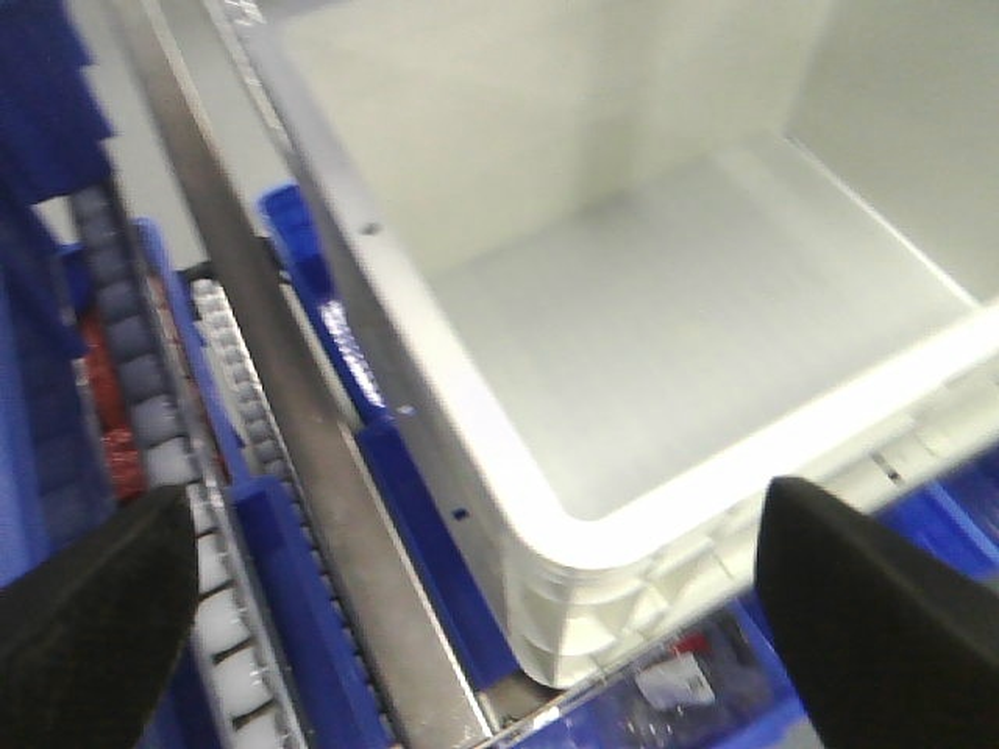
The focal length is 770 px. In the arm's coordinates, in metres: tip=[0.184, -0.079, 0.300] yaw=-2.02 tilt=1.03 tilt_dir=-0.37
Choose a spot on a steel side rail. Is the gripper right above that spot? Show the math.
Steel side rail: at (297, 404)
Going straight down, the gripper lands: below the image
Error right in the image ≈ -0.140 m
Error up in the image ≈ 0.200 m
Image right, in the arm's axes = (cos(yaw), sin(yaw)) = (cos(-2.02), sin(-2.02)) = (-0.434, -0.901)
Image up, in the arm's axes = (-sin(yaw), cos(yaw)) = (0.901, -0.434)
Move = error right × image right + error up × image up = -0.140 × (-0.434, -0.901) + 0.200 × (0.901, -0.434) = (0.241, 0.039) m
Goal = tip + move = (0.184, -0.079) + (0.241, 0.039) = (0.425, -0.040) m
Distance to move = √(0.241² + 0.039²) = 0.244 m
Lined up (within 0.02 m)? 0.244 ≥ 0.02, so no
